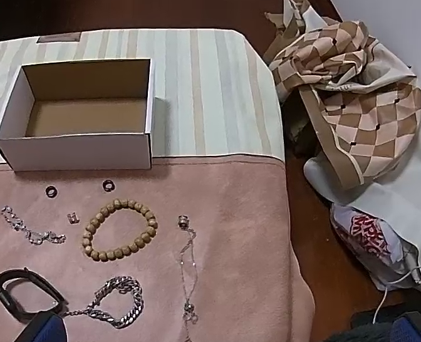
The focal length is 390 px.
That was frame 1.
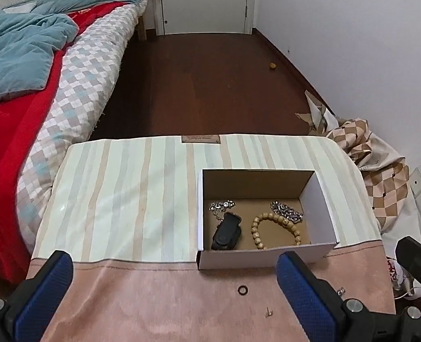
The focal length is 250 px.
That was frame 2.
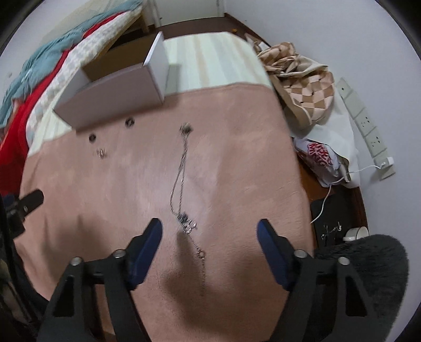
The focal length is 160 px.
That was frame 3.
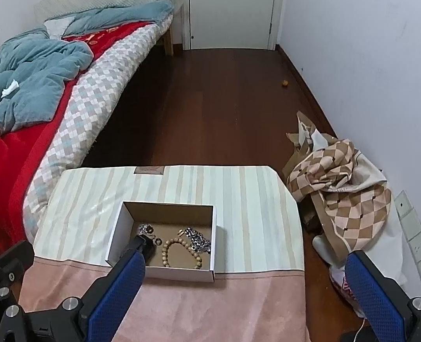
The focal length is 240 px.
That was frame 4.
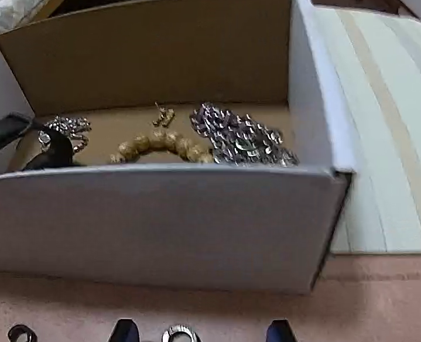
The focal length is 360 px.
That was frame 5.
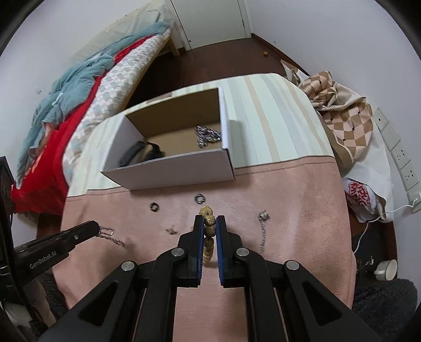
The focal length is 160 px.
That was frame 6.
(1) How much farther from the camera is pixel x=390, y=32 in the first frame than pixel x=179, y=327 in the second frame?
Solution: 72.9 cm
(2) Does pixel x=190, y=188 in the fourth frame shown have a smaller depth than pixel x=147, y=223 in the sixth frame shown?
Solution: no
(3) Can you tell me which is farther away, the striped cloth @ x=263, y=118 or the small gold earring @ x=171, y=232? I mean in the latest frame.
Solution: the striped cloth
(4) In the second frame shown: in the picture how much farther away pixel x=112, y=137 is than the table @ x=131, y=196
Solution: approximately 73.8 cm
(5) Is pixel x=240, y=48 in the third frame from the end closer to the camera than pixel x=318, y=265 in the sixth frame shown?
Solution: no
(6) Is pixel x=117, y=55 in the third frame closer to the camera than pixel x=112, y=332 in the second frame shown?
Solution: yes
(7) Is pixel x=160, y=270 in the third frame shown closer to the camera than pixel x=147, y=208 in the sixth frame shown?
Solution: yes
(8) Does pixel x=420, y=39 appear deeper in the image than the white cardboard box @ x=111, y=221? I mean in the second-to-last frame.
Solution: yes
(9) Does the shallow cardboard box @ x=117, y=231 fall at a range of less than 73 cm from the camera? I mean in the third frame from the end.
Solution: yes
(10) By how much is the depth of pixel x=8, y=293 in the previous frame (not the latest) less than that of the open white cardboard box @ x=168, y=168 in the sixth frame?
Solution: 4.4 cm
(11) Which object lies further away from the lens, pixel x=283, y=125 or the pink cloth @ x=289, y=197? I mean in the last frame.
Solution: pixel x=283, y=125
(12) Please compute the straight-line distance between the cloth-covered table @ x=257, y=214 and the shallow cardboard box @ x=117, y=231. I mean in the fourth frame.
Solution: approximately 27.4 cm
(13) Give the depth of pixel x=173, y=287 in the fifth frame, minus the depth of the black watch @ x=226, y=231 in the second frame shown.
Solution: -15.8 cm
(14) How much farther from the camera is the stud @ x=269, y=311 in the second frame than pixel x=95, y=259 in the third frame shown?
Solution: 14.1 cm
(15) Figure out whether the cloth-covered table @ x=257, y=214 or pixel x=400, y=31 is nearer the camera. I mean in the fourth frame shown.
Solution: the cloth-covered table @ x=257, y=214
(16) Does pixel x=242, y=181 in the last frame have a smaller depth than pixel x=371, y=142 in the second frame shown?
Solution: yes
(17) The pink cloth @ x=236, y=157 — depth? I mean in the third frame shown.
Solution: approximately 16.6 cm
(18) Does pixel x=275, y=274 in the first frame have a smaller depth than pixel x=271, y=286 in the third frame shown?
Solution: no
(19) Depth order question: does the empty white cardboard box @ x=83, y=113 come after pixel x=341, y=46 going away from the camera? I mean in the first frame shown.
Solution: no
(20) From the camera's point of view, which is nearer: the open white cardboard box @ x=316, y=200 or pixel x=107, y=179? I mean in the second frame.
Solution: the open white cardboard box @ x=316, y=200
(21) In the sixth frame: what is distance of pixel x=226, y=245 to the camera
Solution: approximately 8.1 cm
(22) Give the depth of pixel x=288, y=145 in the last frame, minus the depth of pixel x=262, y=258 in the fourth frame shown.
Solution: -19.7 cm
